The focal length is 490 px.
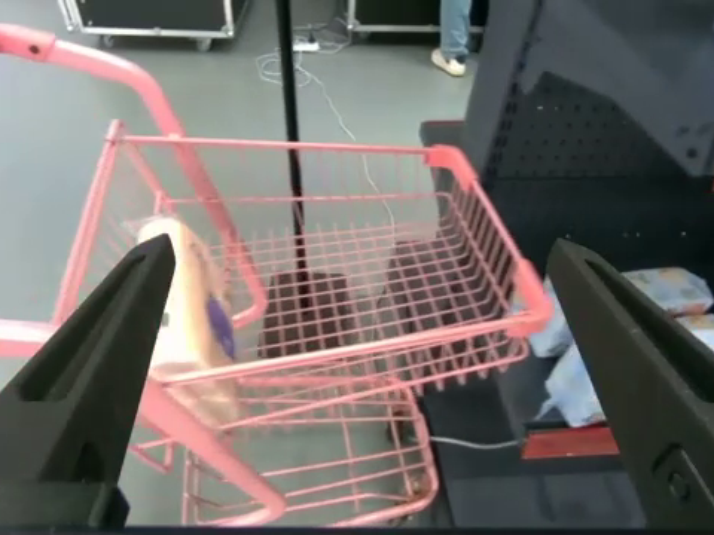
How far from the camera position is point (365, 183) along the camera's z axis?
5.659 ft

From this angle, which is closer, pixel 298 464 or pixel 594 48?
pixel 594 48

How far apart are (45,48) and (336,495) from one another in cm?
88.0

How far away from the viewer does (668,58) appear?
398 millimetres

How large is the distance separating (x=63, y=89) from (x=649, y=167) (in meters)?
2.208

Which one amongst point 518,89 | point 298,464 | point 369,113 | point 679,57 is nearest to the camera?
point 679,57

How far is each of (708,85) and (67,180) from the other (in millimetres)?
1815

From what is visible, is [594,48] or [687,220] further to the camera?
[687,220]

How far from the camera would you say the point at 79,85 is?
81.42 inches

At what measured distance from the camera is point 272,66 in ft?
7.526

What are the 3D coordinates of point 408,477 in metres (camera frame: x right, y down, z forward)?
(0.101, 0.417, 0.976)

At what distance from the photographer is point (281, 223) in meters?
1.569

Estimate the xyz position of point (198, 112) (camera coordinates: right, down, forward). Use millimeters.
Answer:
(-648, -635, 1992)

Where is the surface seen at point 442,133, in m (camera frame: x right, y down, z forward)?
(0.176, -0.278, 1.039)

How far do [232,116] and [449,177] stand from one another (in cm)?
149.2

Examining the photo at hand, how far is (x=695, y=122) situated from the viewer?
353 mm

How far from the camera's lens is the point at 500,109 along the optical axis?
0.626 meters

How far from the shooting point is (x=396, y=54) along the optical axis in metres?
2.411

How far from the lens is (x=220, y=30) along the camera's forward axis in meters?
2.182

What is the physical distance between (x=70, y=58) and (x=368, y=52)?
205.3cm

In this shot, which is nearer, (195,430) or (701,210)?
(195,430)

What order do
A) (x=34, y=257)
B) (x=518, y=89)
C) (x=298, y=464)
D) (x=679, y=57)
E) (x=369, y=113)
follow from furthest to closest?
(x=369, y=113)
(x=34, y=257)
(x=298, y=464)
(x=518, y=89)
(x=679, y=57)

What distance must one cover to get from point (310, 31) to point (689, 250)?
2213 millimetres
